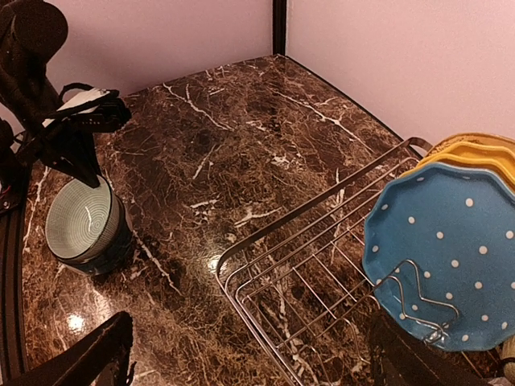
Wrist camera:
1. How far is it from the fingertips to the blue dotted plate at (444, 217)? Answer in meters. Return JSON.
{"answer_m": 0.209}
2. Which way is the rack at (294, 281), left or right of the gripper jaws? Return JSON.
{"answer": "right"}
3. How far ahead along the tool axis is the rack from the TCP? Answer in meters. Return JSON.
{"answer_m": 0.178}
